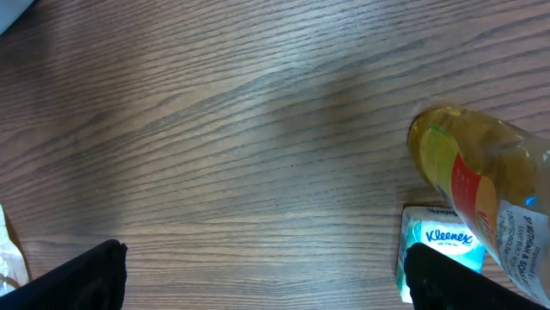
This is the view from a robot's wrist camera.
Work out how far left or right the bottle near (482, 160) is from the claw. [inches]
Answer:
Laterally, the bottle near (482, 160) lies away from the gripper tips by 3.5 inches to the right.
Work out how far the gripper fingertips are from the white printed label near (522, 235). [inches]
Answer:
Distance from the claw tips to the white printed label near (522, 235) is estimated at 3.3 inches.
Let me know the depth of the bottle near (482, 160). [inches]
Answer:
The picture puts the bottle near (482, 160) at a depth of 4.6 inches.
